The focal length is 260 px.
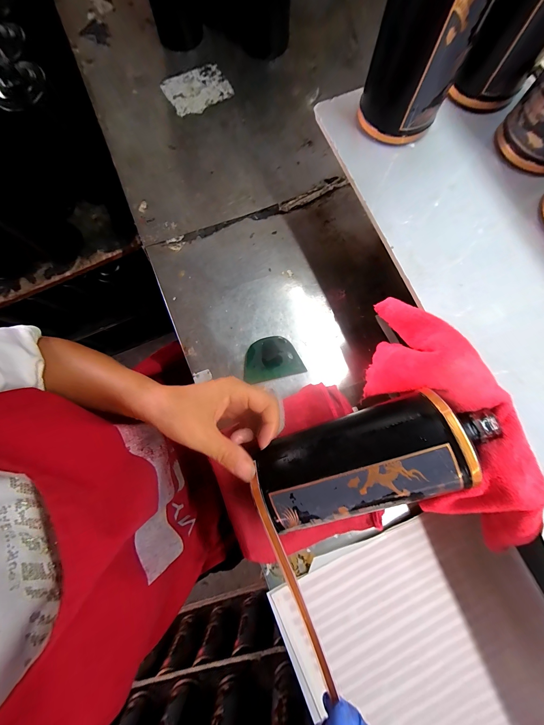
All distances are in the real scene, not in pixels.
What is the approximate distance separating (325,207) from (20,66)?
18.24 inches

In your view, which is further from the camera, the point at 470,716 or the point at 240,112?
the point at 240,112

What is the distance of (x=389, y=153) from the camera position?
0.280m

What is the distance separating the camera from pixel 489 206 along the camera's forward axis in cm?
26.9

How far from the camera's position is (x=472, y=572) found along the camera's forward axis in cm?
30.4

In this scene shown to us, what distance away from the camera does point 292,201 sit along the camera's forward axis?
0.407 meters

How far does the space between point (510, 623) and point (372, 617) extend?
6.10 inches

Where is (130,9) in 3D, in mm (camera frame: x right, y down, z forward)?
(-249, -621, 460)

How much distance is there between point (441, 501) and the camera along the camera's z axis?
242 mm

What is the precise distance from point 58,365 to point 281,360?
0.248 meters

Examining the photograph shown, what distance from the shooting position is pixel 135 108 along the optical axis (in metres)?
0.440

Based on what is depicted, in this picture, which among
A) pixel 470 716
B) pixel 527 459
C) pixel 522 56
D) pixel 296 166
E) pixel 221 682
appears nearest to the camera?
pixel 527 459

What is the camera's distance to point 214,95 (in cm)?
43.9

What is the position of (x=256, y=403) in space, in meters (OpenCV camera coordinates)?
(-0.013, 0.036, 0.231)

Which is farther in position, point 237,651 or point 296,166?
point 237,651

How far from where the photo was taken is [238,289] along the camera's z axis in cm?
37.6

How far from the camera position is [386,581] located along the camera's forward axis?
303 millimetres

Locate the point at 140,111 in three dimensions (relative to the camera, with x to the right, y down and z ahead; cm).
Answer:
(-22.1, -42.2, 44.1)

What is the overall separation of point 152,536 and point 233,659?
556mm

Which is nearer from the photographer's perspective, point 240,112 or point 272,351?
point 272,351

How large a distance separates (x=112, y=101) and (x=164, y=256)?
0.301 meters

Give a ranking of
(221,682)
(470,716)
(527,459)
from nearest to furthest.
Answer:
1. (527,459)
2. (470,716)
3. (221,682)

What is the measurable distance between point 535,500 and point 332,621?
0.252 metres
